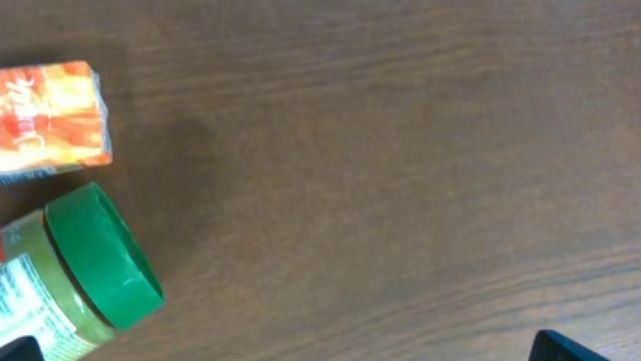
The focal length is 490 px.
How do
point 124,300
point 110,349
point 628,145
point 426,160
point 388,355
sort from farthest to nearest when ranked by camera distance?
1. point 628,145
2. point 426,160
3. point 388,355
4. point 110,349
5. point 124,300

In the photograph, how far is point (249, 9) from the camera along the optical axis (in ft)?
0.967

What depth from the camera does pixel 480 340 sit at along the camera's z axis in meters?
0.290

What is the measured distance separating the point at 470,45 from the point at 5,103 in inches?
10.76

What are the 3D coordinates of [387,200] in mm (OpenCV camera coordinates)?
(39, 12, 293)

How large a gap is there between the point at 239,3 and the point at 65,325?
20.4cm

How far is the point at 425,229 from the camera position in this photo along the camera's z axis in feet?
0.967

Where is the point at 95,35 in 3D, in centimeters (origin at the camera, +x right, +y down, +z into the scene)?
(-12.8, -8.3, 27.1)

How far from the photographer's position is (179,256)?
26.0cm

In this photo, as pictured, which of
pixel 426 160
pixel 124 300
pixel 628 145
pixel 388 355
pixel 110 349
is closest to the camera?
pixel 124 300

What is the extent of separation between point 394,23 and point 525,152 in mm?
117

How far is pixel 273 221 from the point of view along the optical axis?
0.275 metres

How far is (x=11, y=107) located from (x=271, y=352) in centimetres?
18.2

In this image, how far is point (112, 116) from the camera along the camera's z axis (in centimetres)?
26.5

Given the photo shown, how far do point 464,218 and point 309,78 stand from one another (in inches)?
4.97

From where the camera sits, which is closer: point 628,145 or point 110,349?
point 110,349

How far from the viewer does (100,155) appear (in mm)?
238

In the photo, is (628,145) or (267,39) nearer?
(267,39)

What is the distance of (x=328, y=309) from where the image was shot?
27.3cm

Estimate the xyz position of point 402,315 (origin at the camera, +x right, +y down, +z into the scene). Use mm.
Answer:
(47, 77, 282)

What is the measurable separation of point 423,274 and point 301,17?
17.2cm

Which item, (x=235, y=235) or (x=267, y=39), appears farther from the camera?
(x=267, y=39)

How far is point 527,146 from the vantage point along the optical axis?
321mm
